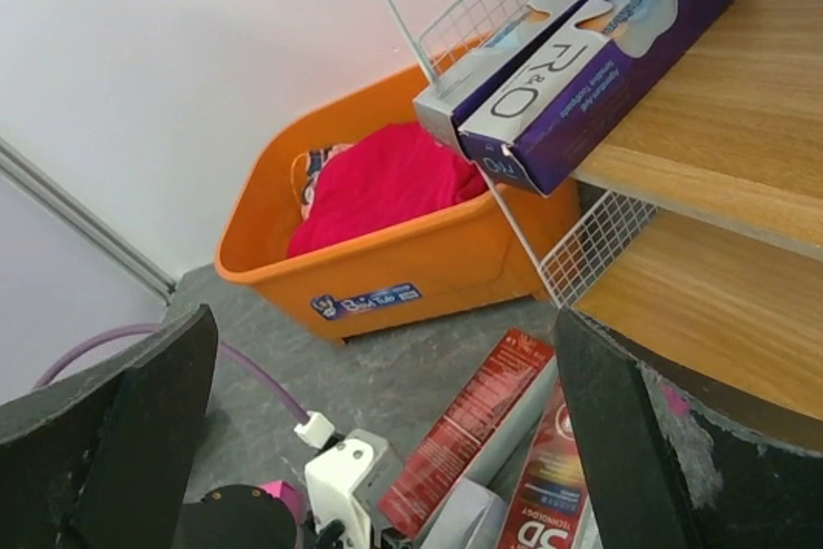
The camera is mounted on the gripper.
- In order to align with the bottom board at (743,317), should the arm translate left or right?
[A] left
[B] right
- [B]
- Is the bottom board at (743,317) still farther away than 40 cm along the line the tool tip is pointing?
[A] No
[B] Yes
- [A]
